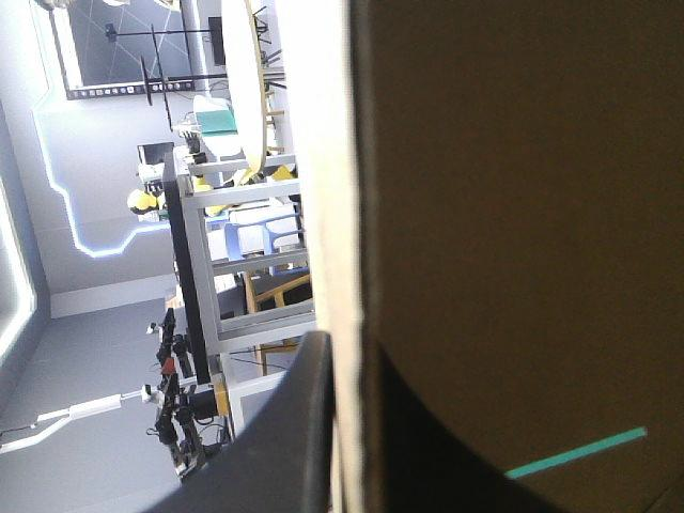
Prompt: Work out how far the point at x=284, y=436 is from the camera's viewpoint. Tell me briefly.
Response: Roughly 0.08m from the viewpoint.

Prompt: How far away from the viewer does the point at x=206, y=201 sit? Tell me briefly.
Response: Looks like 2.26m.

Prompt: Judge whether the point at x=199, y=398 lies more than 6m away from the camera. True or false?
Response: False

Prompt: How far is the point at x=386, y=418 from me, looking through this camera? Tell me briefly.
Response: 0.08m or so.

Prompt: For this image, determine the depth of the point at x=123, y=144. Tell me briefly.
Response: Close to 5.93m.

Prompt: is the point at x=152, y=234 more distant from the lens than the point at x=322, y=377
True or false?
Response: True

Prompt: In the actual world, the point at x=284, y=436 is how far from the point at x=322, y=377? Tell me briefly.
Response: Around 0.02m, point to point.

